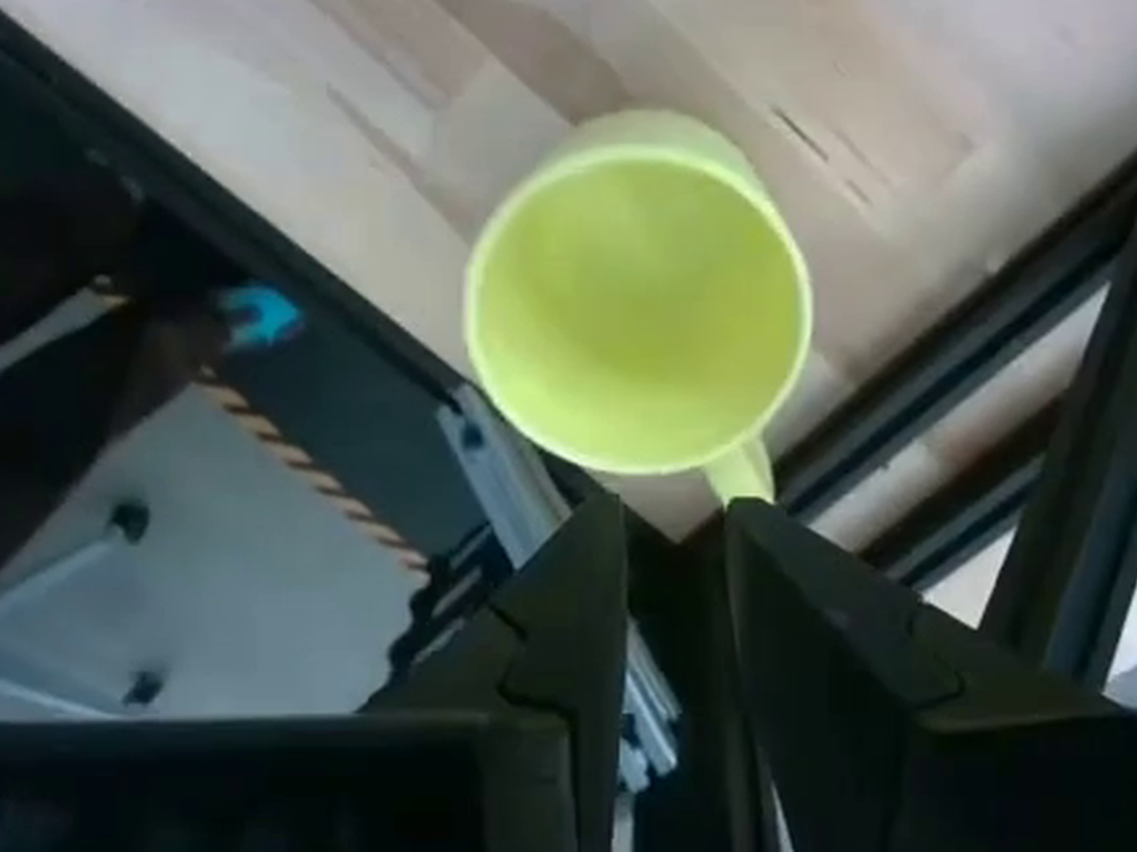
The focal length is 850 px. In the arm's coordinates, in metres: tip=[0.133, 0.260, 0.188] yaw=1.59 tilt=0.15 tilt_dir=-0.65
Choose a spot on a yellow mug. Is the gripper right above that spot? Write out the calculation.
Yellow mug: pixel (639, 286)
Where the gripper would land: (706, 177)
Gap right in the picture: about -0.022 m
Gap up in the picture: about -0.038 m
Picture right, in the arm's axes = (cos(yaw), sin(yaw)) = (cos(1.59), sin(1.59)) = (-0.019, 1.000)
Picture up, in the arm's axes = (-sin(yaw), cos(yaw)) = (-1.000, -0.019)
Move = gap right * picture right + gap up * picture up = -0.022 * (-0.019, 1.000) + (-0.038) * (-1.000, -0.019) = (0.038, -0.021) m
Target = tip + move = (0.133, 0.260) + (0.038, -0.021) = (0.171, 0.239) m
Distance to move = sqrt(0.038^2 + (-0.021)^2) = 0.043 m
Lined up (within 0.02 m)? 0.043 >= 0.02, so no
